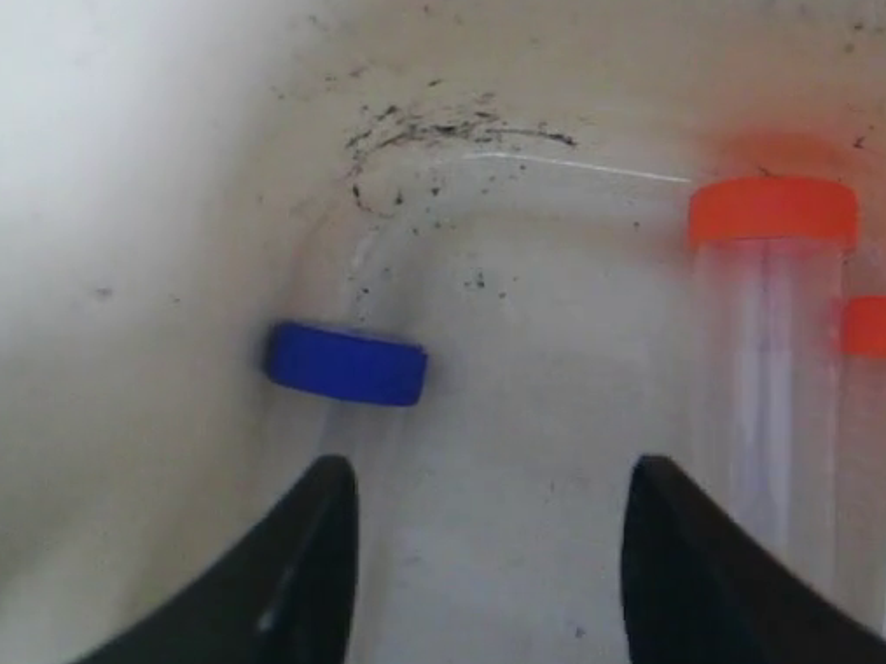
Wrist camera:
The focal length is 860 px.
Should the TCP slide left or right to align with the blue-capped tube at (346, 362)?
left
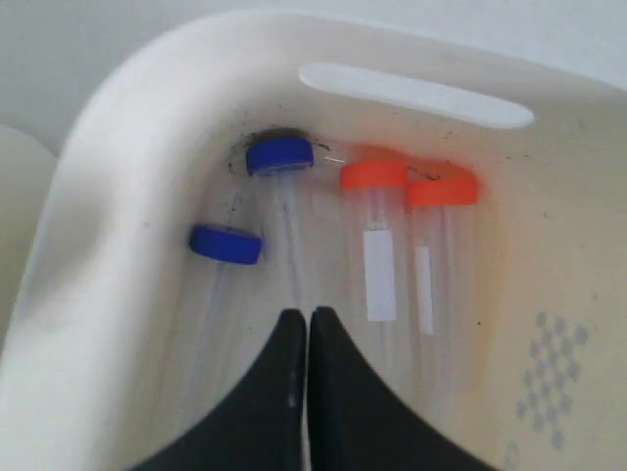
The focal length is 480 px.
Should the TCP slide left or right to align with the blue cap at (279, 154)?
left
